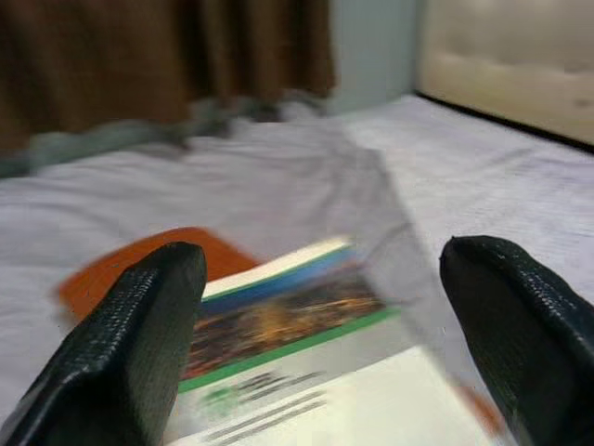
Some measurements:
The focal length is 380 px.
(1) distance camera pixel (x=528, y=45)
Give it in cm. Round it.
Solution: Roughly 88 cm.
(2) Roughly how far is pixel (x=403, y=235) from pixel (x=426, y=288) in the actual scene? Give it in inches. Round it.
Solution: Estimated: 5 in.
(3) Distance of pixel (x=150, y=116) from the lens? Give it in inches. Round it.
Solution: Roughly 33 in from the viewpoint.
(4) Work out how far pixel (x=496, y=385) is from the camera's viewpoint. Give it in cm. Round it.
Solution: Roughly 8 cm from the viewpoint.
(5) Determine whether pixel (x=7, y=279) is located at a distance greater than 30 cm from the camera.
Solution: Yes.
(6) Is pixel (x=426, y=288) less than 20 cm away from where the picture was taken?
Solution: No.
